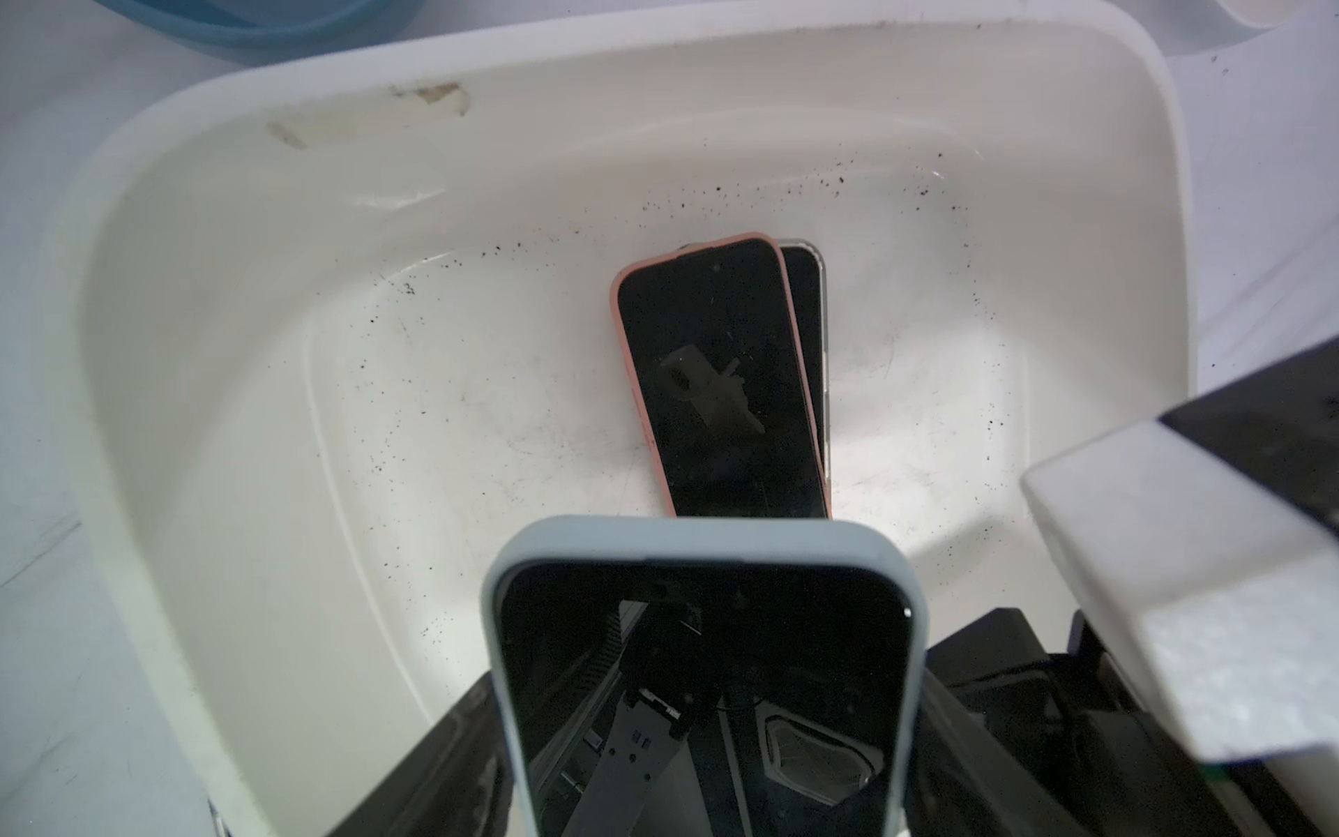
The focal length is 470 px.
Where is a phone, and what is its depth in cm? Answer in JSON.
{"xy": [704, 309], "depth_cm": 18.9}
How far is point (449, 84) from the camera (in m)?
0.111
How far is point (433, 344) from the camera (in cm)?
18.4
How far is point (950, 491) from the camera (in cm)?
27.1
